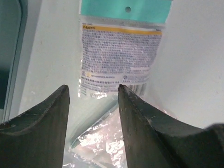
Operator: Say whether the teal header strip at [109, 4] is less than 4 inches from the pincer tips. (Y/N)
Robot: Y
